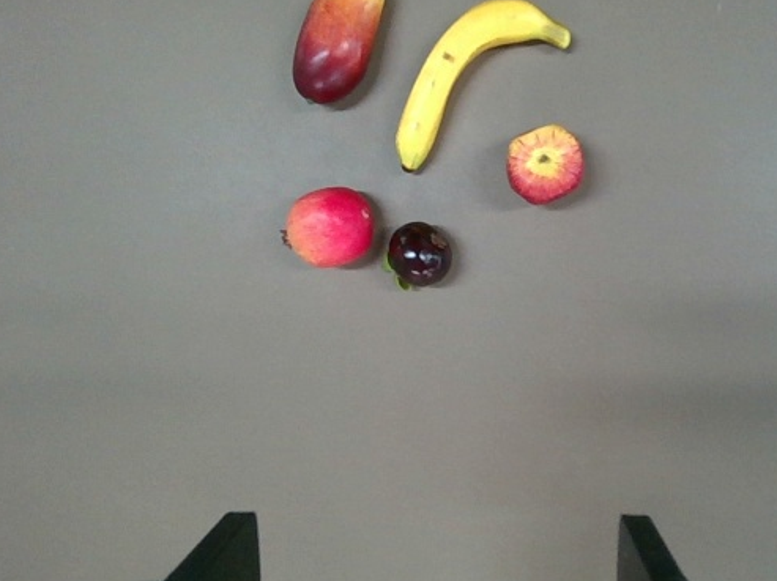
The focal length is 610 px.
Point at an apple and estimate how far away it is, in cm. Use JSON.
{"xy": [546, 166], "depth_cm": 51.6}
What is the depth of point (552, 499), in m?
0.62
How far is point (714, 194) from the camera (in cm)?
56.7
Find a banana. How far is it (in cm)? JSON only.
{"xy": [494, 24], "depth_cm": 53.7}
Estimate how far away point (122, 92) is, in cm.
61.0
